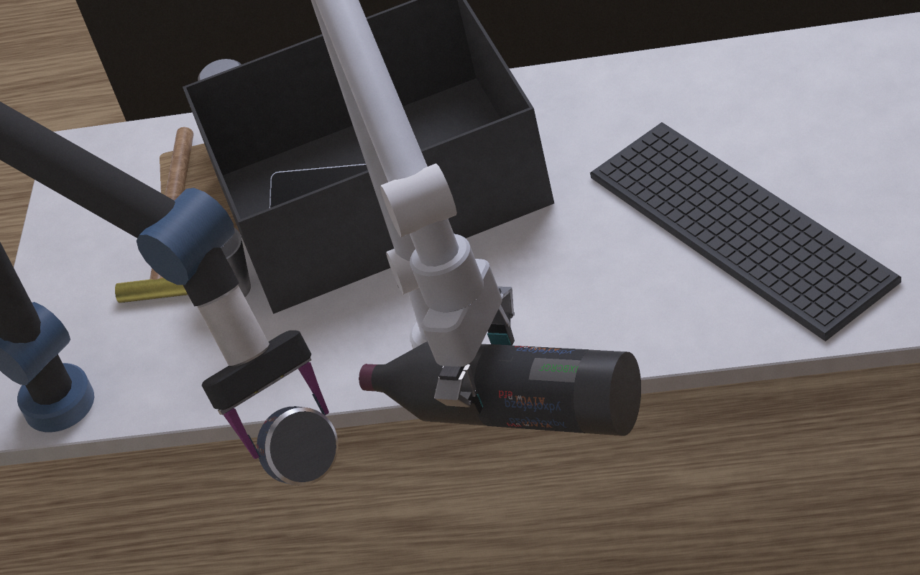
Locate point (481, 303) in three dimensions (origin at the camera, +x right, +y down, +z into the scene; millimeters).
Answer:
(23, 17, 2029)

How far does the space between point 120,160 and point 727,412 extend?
1114 millimetres

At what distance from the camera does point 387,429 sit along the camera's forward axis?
340.2 cm

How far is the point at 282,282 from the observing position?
8.301ft

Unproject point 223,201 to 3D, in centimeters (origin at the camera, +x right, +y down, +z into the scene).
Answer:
(-33.0, -12.0, 273.2)

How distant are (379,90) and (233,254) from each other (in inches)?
23.99

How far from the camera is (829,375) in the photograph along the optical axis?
329.8cm

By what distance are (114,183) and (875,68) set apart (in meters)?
1.12

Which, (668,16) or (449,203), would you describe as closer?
(449,203)

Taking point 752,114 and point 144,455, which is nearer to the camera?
point 752,114

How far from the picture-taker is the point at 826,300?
7.783 ft

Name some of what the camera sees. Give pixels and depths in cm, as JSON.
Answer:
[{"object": "bottle", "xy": [522, 388], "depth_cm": 204.2}, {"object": "keyboard", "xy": [747, 231], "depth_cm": 247.8}]

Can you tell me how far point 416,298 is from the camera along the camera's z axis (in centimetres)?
236.9

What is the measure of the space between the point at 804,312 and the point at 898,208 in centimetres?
21.9

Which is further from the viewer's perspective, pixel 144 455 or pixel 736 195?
pixel 144 455

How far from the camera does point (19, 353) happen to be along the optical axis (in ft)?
7.84

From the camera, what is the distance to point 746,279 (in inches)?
95.52

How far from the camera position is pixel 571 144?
2677 mm
